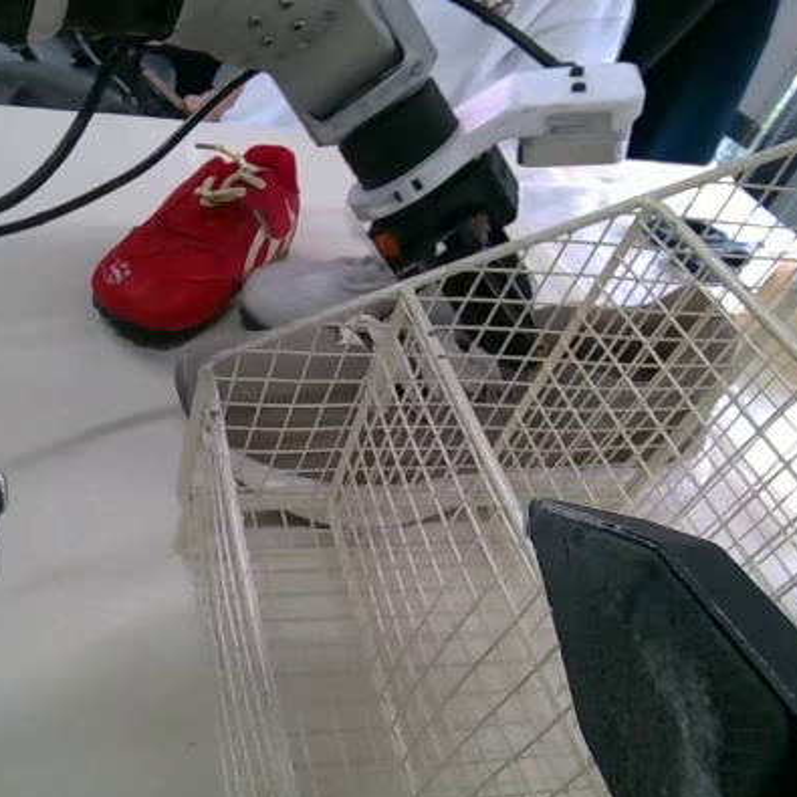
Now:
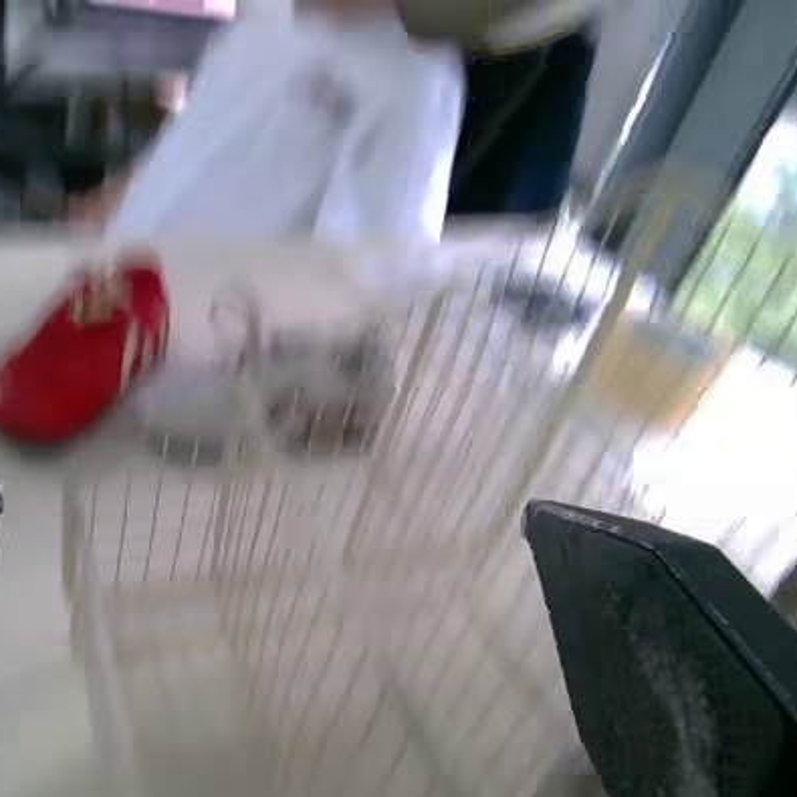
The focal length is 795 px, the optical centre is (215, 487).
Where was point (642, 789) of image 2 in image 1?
on the gripper
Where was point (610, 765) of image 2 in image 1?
on the gripper
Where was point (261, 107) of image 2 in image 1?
out of view
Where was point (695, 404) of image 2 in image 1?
out of view
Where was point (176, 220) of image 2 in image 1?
hidden
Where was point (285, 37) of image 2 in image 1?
out of view
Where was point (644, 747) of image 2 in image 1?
on the gripper
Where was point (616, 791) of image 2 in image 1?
on the gripper
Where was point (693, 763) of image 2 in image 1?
on the gripper
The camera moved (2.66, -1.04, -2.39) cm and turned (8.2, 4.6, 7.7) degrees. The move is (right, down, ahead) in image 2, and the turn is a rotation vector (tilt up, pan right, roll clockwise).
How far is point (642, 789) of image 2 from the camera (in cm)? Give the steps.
Same point in image 1: it moves with the camera, so can't triangulate
Depth ≈ 7.5 cm
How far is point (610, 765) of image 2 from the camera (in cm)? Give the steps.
Same point in image 1: it moves with the camera, so can't triangulate
Depth ≈ 8.1 cm
